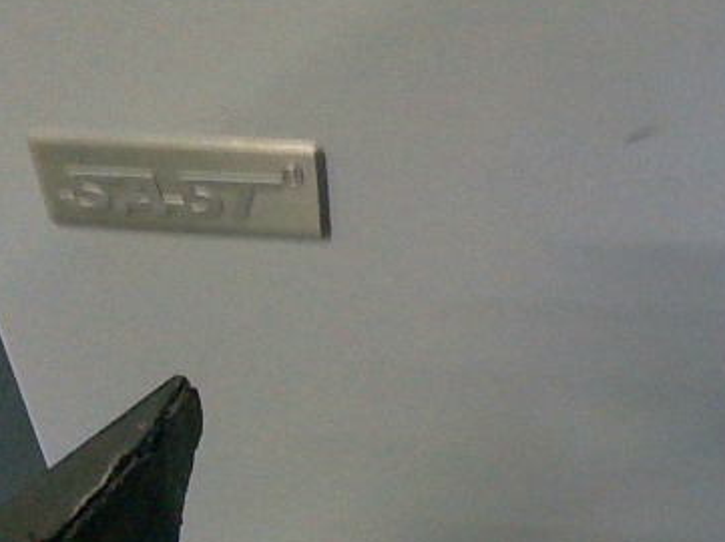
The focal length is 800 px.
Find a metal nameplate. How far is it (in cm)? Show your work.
Pixel: (179, 185)
Endpoints: (38, 183), (327, 190)
Size in pixels = √((327 − 38)² + (190 − 183)²) = 289 px
Actual size ≈ 8.2 cm
Depth = focal length × actual size ÷ size in pixels = 800 × 8.2 ÷ 289 = 22.7 cm
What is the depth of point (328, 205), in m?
0.213
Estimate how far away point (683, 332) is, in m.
0.218
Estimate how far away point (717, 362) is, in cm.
22.1
